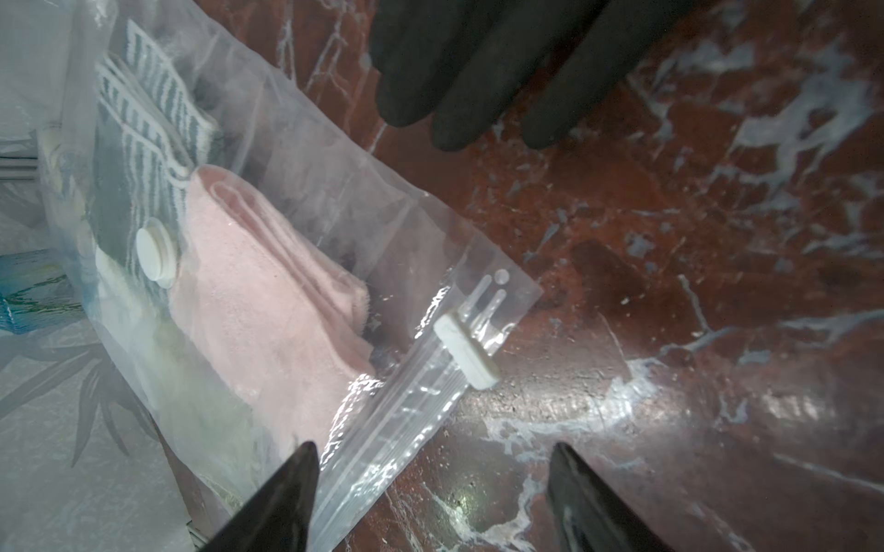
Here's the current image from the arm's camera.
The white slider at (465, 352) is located 3.8 centimetres from the end effector's fingertips.
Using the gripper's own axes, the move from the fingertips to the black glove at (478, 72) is 1.5 centimetres right, 9.9 centimetres up and 6.5 centimetres forward.
